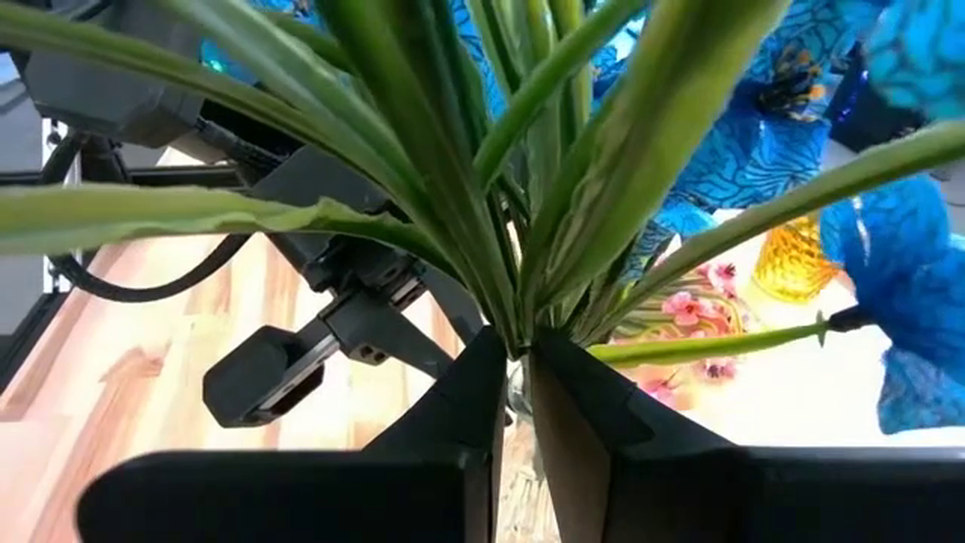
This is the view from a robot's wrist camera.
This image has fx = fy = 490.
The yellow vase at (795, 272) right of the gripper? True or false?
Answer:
True.
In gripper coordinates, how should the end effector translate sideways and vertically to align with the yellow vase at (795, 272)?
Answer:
0.277 meters right; 0.103 meters down.
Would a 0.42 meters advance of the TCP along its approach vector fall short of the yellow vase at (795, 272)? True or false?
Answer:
False.
